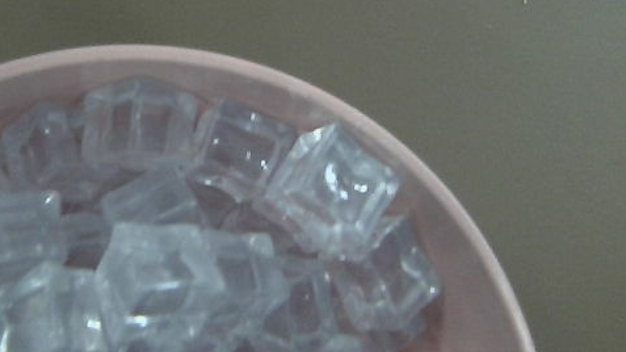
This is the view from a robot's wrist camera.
[request] How wide is the ice near (328, 193), so I know how far to open the claw?
[reply] 2.9 cm
